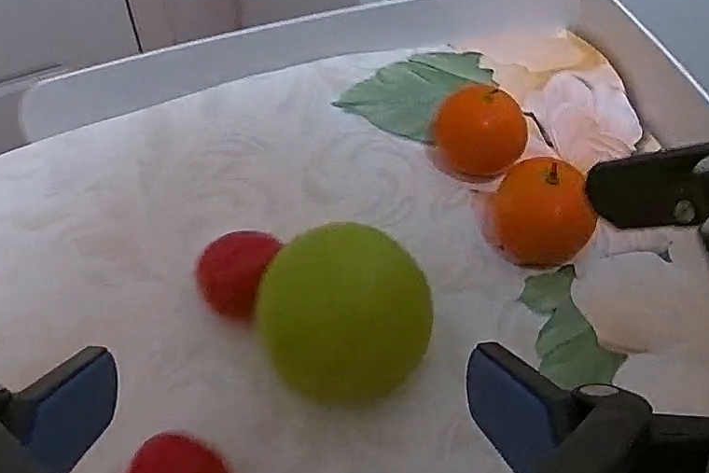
the green apple how wide
Answer: Looks like 5.0cm.
If I'm looking through this camera, how far away is the green apple?
Answer: Maybe 18.8cm.
